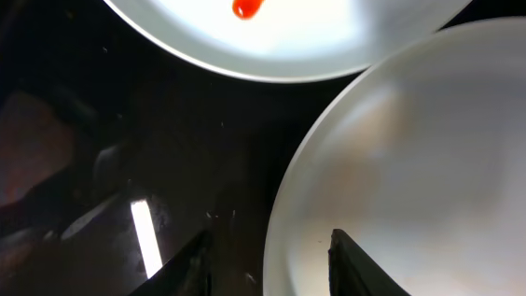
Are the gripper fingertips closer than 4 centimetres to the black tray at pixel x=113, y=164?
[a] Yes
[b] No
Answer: b
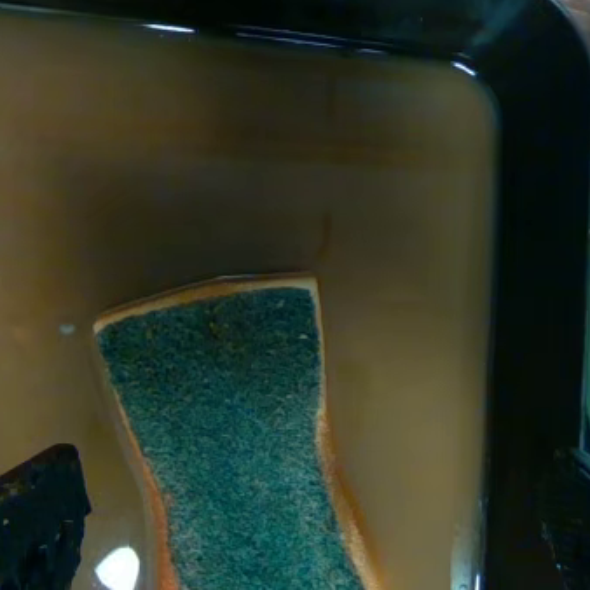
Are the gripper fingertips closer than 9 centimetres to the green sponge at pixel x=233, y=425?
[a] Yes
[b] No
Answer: a
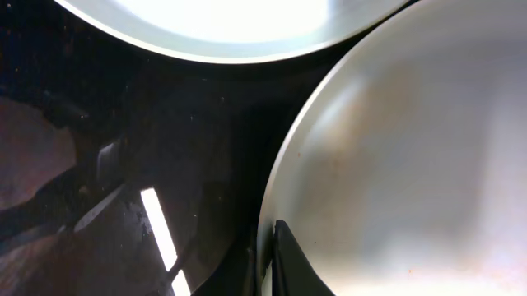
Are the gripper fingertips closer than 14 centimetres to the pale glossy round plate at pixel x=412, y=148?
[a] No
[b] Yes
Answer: b
